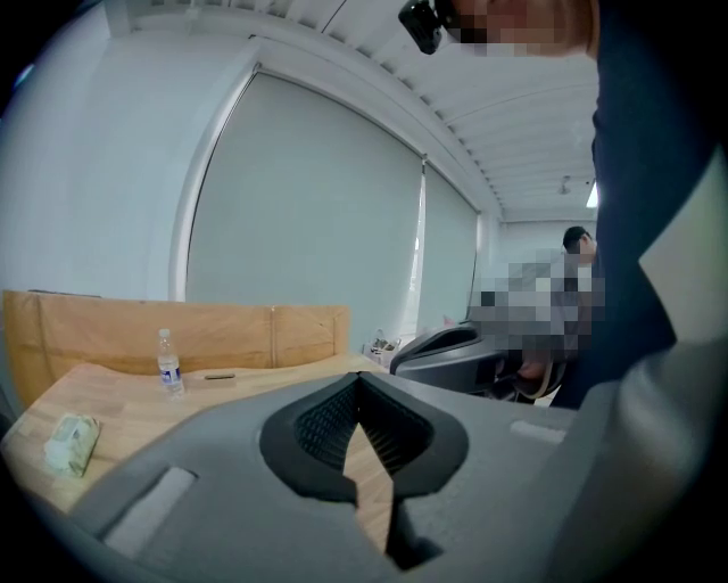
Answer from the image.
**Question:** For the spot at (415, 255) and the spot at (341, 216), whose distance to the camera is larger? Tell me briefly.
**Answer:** The spot at (415, 255) lies farther out.

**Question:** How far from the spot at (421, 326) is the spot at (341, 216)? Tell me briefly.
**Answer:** Close to 4.8 feet.

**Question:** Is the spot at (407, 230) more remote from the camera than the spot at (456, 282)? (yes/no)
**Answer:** No

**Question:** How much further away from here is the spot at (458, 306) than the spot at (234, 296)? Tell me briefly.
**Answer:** It's 5.9 feet farther away.

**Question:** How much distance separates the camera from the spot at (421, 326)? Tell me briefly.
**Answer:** The camera is 6.2 feet from the spot at (421, 326).

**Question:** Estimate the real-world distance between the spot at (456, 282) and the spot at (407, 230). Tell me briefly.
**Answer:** Approximately 4.5 feet.

